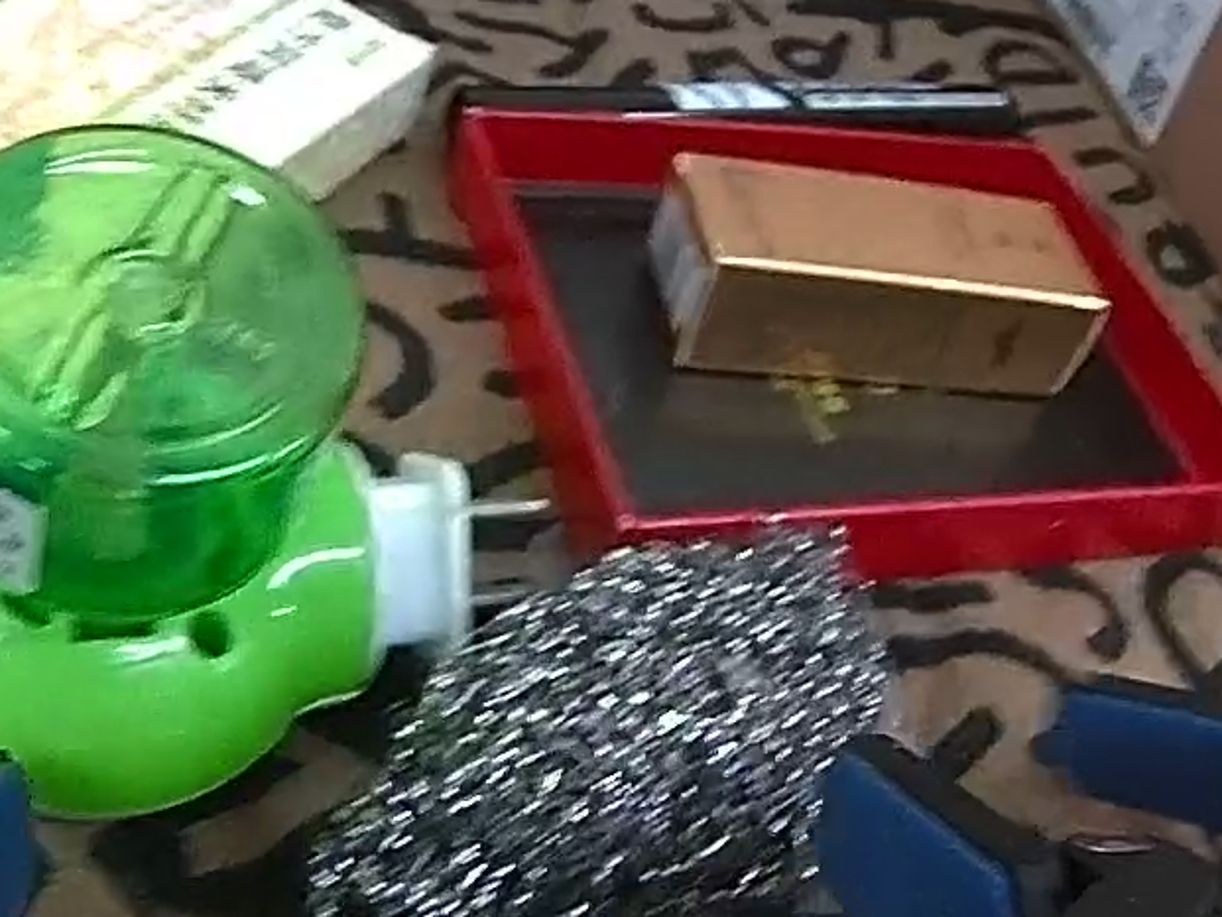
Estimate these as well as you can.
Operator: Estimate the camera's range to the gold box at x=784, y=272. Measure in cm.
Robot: Approximately 24.5 centimetres.
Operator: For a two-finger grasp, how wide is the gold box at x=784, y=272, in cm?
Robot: 3.9 centimetres, roughly.
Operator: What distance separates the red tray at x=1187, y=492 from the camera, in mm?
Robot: 238 millimetres from the camera.
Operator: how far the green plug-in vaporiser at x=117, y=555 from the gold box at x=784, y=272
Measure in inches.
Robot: The distance is about 5.5 inches.
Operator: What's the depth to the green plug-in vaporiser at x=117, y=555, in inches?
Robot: Approximately 5.8 inches.
